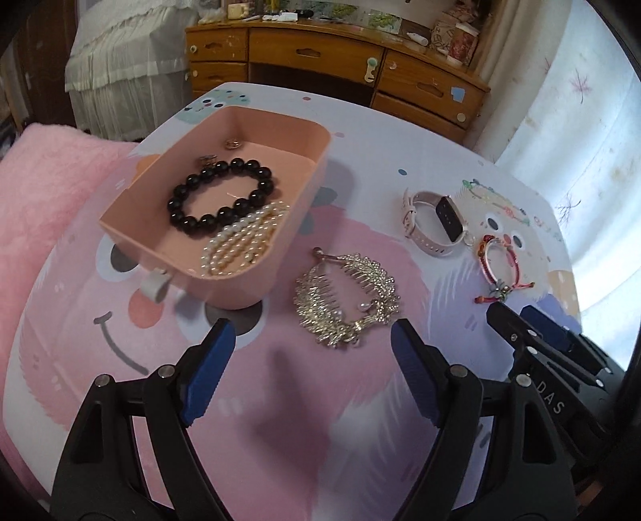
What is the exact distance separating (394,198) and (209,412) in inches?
9.45

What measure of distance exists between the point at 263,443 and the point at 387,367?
97 millimetres

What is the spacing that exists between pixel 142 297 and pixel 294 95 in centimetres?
35.3

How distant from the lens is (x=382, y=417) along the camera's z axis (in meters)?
0.131

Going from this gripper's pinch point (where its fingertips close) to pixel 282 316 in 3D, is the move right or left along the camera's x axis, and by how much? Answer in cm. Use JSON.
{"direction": "left", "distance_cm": 2.2}

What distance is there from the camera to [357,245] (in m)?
0.199

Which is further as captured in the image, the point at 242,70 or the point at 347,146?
the point at 242,70

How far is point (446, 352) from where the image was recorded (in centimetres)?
15.8

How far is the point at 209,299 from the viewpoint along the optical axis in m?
0.149

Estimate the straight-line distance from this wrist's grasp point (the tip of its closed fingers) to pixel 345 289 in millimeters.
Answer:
53

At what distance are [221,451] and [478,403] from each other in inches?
5.74

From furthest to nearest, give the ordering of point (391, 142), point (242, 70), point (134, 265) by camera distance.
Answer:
point (242, 70) > point (391, 142) > point (134, 265)

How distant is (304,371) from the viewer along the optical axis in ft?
0.472

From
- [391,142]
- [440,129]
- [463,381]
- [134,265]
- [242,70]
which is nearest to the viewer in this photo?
[463,381]

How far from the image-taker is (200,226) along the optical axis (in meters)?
0.178

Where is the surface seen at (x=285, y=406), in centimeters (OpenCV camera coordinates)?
(-1.8, 9.7, 13.1)

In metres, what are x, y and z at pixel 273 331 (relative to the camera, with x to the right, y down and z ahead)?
(-0.027, 0.053, 0.156)

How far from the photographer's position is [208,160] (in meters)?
0.217

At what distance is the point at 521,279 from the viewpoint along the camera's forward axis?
202 millimetres

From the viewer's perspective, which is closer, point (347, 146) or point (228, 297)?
point (228, 297)

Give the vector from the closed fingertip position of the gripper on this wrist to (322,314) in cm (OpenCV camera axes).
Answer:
(0.6, 0.8, 3.5)

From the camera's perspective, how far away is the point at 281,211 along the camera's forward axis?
0.645 feet

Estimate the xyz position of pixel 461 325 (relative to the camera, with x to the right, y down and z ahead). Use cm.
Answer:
(12.1, 6.1, 17.0)

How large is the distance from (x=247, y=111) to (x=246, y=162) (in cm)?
6.3

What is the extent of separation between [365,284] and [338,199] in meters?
0.086

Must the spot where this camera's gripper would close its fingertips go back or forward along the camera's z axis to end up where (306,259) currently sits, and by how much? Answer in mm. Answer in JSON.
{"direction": "forward", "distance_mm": 57}

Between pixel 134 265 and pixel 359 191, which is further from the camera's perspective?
pixel 359 191
